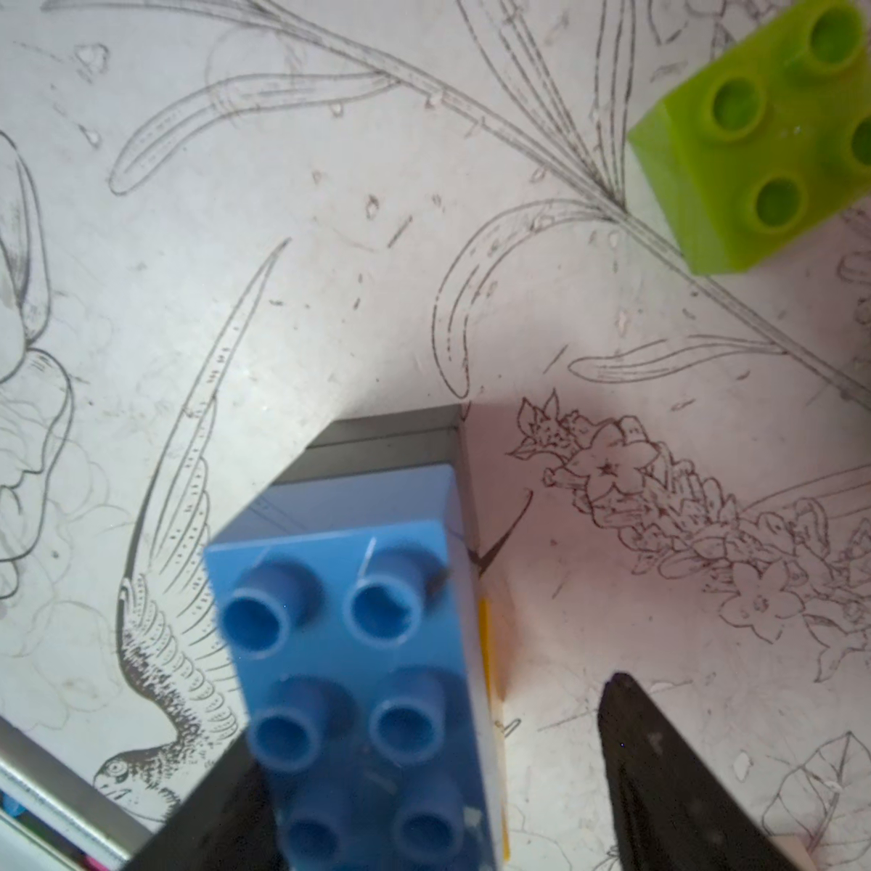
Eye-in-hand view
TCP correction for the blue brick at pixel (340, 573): Left by 1.5 centimetres; up by 4.5 centimetres.
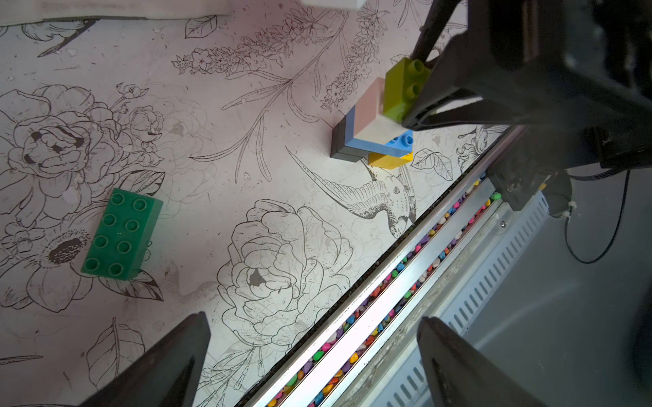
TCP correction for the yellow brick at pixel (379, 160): Right by 7.0 centimetres; up by 1.1 centimetres.
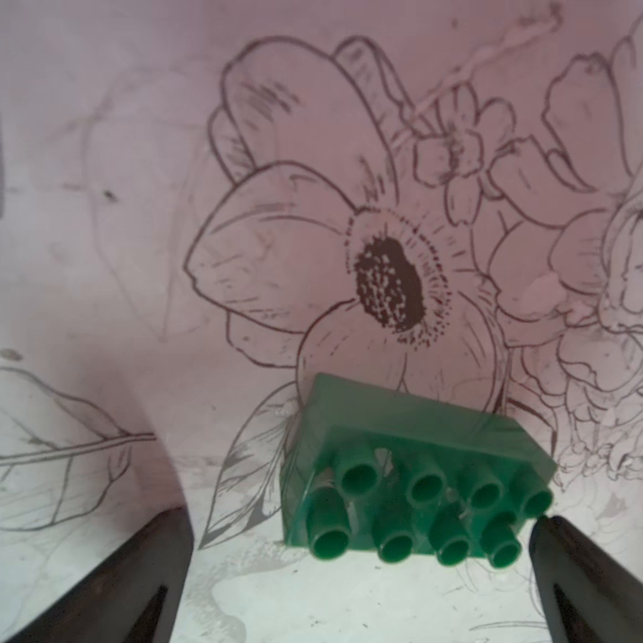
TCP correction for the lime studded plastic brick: Right by 0.9 centimetres; up by 2.6 centimetres.
